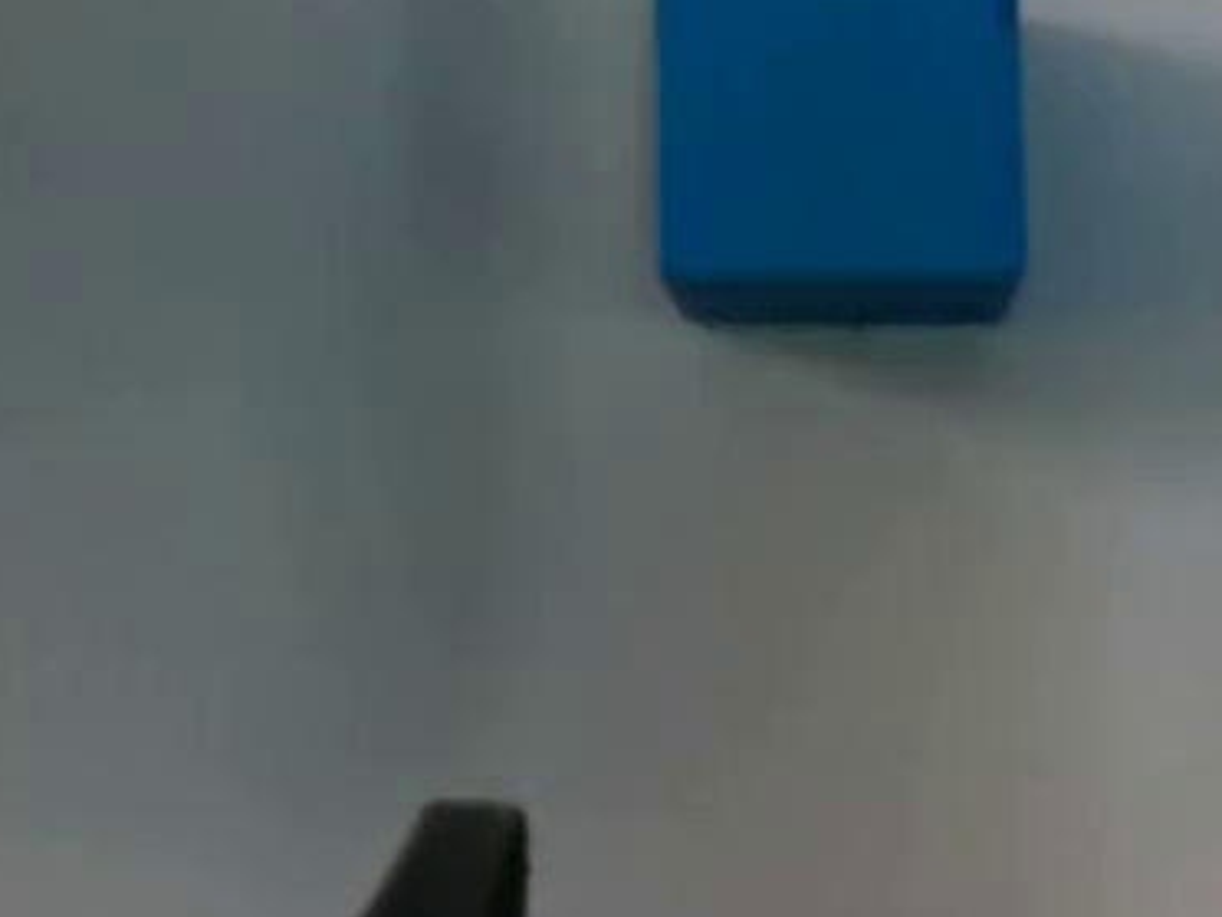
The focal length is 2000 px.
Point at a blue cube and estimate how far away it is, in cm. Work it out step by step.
Position in the image: (839, 44)
Opposite edges: (658, 115), (1019, 115)
Size in pixels = 1019 − 658 = 361 px
True size ≈ 4.9 cm
Distance = focal length × true size ÷ size in pixels = 2000 × 4.9 ÷ 361 = 27.1 cm
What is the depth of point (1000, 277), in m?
0.269
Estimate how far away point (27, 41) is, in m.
0.345
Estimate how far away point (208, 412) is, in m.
0.332
